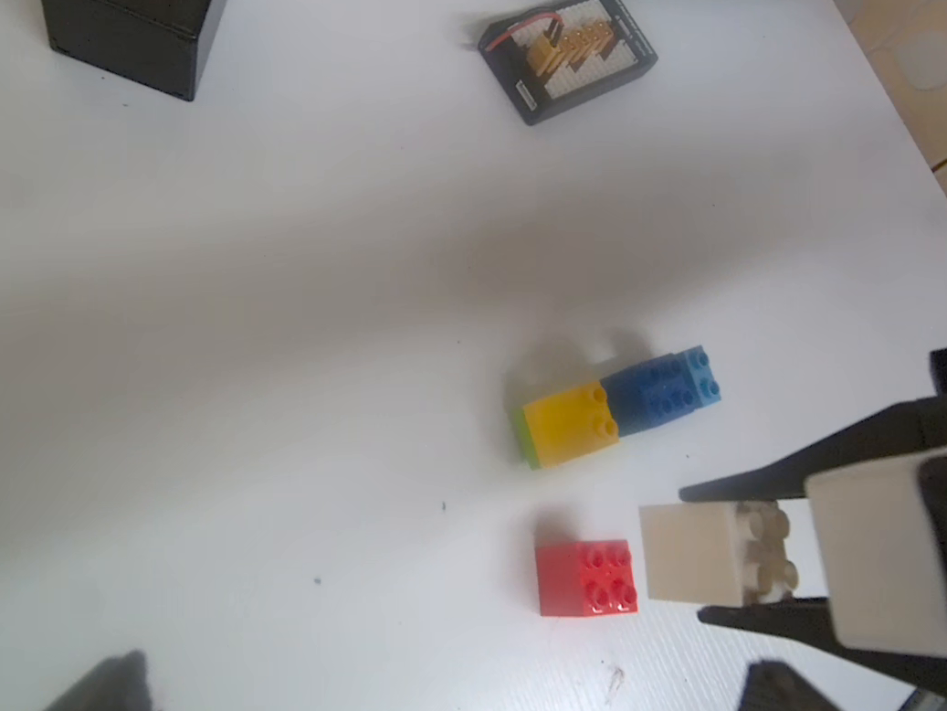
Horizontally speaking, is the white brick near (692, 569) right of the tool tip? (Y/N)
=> Y
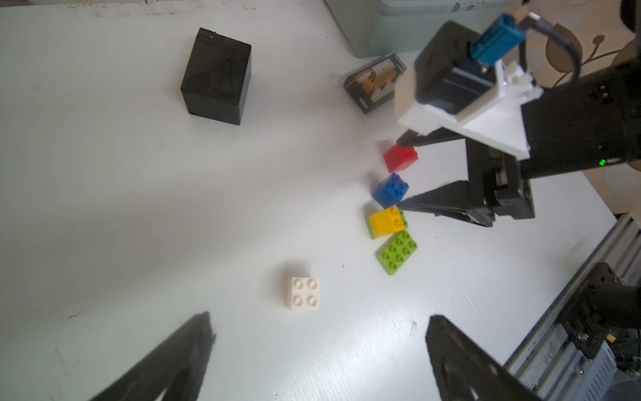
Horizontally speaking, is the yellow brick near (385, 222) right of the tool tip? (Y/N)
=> Y
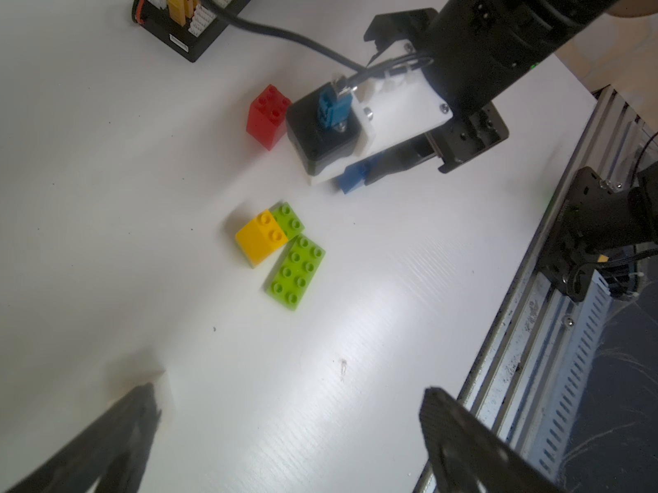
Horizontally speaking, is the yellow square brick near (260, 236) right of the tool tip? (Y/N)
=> N
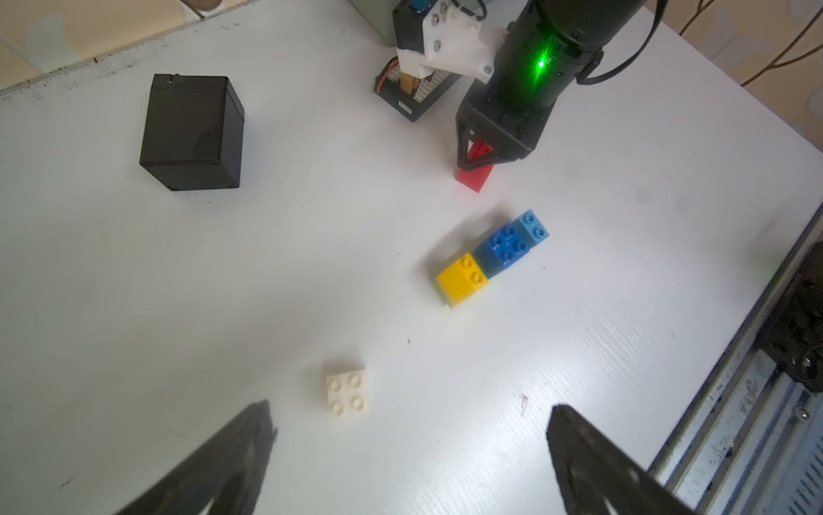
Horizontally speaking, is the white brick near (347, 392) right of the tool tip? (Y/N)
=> N
